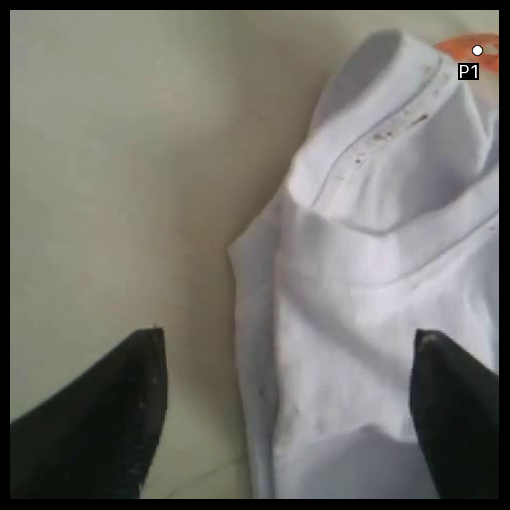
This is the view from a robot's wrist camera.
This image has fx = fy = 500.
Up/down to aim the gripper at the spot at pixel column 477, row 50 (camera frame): up
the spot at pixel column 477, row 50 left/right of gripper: right
